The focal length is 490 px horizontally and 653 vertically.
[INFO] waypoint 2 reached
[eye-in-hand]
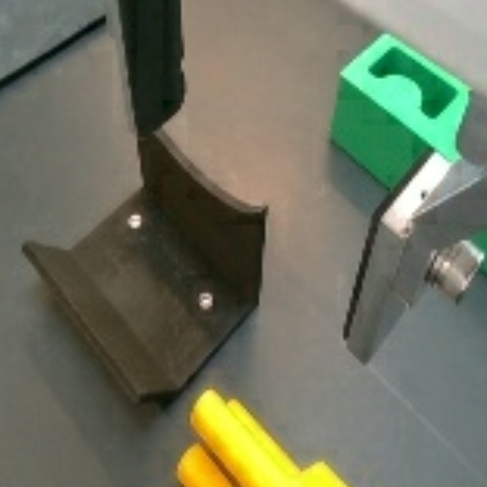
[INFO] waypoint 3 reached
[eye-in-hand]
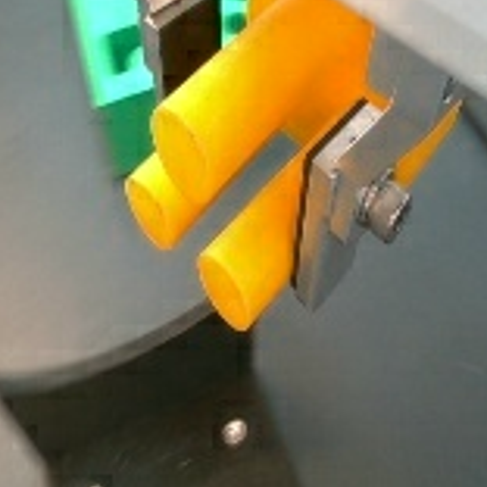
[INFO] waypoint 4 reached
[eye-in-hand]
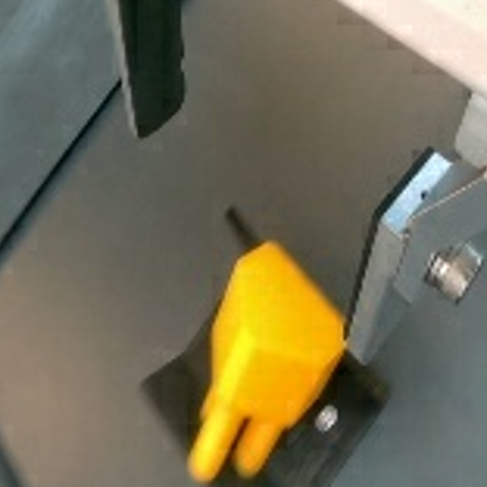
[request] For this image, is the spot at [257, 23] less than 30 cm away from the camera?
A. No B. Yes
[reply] A. No
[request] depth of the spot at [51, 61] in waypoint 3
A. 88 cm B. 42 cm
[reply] B. 42 cm
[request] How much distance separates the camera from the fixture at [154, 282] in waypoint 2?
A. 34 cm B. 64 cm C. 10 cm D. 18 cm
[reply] A. 34 cm
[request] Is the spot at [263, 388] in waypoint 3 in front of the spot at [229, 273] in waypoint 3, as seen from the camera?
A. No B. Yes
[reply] A. No
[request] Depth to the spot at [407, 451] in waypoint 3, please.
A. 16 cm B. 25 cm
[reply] B. 25 cm
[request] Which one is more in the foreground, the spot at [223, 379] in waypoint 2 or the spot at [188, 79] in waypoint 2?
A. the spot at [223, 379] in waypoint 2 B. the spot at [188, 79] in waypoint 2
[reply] A. the spot at [223, 379] in waypoint 2
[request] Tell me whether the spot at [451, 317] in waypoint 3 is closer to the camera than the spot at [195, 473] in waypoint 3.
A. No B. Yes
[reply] A. No
